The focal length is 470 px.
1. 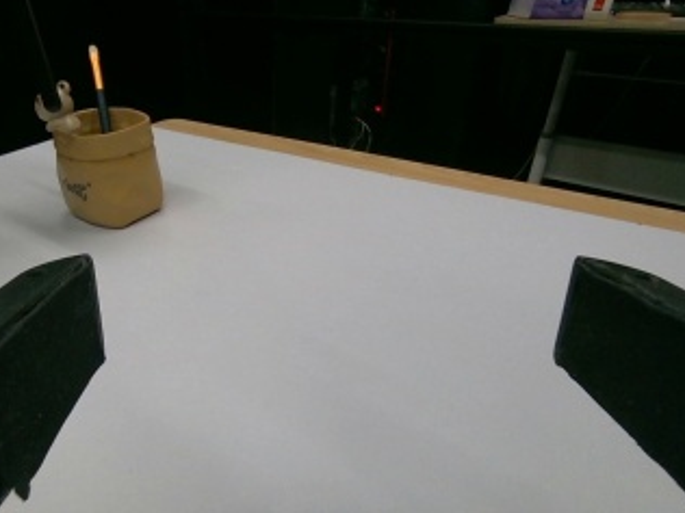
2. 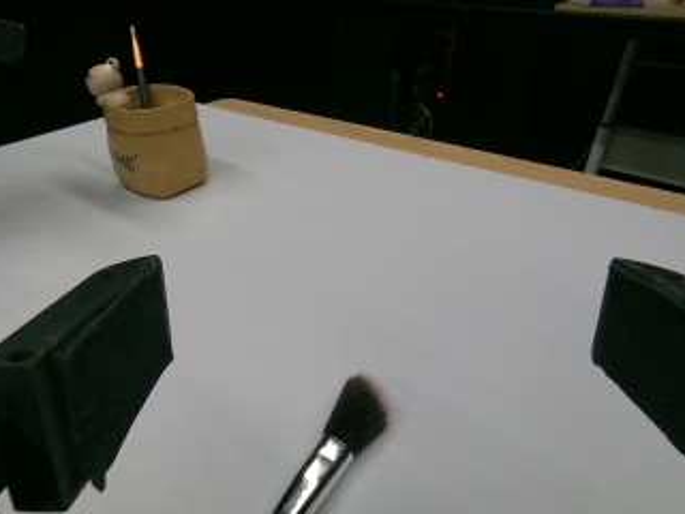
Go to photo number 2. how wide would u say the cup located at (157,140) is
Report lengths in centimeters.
8 centimetres.

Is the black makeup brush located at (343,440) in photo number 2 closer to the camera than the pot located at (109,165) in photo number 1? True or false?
True.

